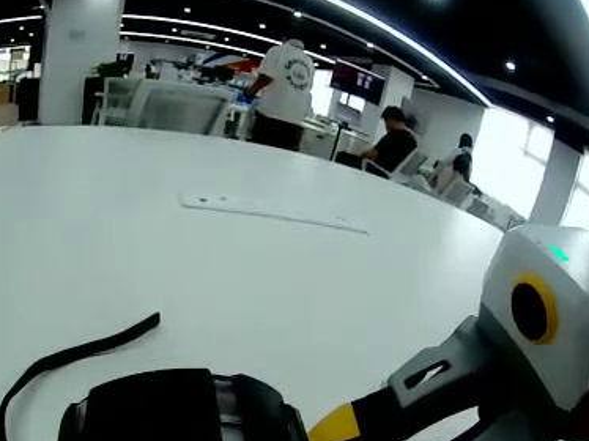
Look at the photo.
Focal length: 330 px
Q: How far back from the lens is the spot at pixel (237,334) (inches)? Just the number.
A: 8.6
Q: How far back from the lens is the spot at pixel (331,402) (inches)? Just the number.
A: 7.5
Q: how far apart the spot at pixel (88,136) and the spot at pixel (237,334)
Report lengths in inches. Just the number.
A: 26.2
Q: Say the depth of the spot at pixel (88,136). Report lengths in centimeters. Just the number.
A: 65.3
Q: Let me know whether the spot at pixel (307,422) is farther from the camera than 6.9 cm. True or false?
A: True
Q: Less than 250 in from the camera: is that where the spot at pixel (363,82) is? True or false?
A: True
